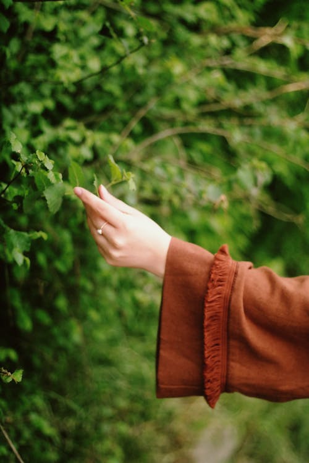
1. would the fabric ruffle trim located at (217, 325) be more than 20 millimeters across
yes
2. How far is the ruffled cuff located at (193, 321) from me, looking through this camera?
96.0 centimeters
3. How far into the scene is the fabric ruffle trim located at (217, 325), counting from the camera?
93.5 centimeters
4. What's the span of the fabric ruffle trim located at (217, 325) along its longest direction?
22.9 centimeters
